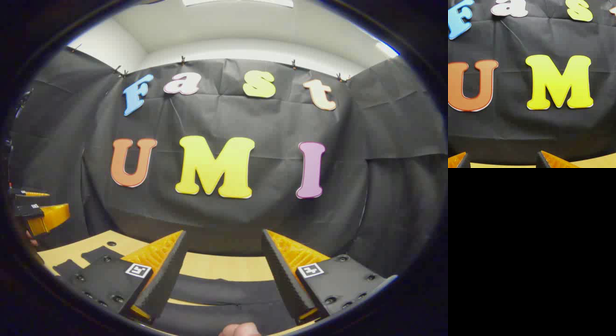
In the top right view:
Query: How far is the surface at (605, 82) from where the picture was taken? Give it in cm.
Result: 73 cm
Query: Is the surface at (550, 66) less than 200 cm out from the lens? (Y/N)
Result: Y
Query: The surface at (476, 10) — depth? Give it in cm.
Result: 76 cm
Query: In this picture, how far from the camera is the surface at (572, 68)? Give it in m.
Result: 0.71 m
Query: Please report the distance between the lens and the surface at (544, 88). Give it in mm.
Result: 684 mm
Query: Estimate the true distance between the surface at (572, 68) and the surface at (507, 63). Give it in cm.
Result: 34 cm
